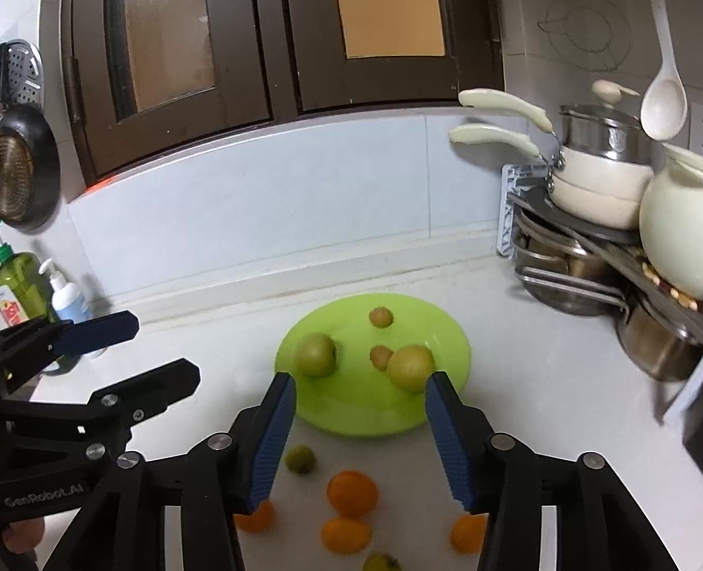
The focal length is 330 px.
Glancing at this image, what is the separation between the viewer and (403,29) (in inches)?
16.03

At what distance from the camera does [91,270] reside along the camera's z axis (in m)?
0.447

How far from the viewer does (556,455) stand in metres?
0.232

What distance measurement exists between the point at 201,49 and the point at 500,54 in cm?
50.3

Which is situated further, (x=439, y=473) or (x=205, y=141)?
(x=205, y=141)

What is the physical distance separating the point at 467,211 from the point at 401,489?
1.419 ft

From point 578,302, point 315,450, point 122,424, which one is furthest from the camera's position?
point 578,302

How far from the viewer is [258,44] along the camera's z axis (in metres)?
0.381

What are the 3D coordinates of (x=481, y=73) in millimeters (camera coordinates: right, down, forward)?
(221, -370, 444)

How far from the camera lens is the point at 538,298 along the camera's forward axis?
422mm

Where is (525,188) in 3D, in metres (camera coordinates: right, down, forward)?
(0.277, -0.157, 0.450)

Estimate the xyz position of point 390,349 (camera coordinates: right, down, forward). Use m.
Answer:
(0.047, 0.077, 0.383)

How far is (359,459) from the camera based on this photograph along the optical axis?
272 mm

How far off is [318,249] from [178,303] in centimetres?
25.7

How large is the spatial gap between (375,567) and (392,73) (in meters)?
0.601

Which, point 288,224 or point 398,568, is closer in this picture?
point 398,568

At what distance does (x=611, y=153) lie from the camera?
0.906 ft

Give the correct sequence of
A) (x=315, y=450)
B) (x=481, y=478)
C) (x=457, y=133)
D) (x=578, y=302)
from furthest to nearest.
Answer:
(x=457, y=133)
(x=578, y=302)
(x=315, y=450)
(x=481, y=478)

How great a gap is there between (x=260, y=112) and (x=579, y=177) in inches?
18.20

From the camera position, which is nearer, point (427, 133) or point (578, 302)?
point (578, 302)

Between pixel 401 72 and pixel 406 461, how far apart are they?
20.88 inches

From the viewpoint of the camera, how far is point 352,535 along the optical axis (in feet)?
0.619

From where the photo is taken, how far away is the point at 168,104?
0.400 m
